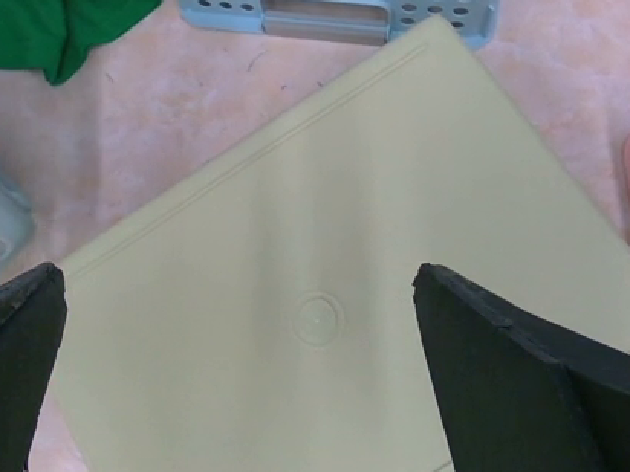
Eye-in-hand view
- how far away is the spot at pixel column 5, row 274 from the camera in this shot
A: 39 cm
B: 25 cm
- A
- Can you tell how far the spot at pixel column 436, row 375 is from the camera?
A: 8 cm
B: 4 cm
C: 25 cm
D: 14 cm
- D
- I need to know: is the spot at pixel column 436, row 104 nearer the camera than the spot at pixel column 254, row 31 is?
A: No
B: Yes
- B
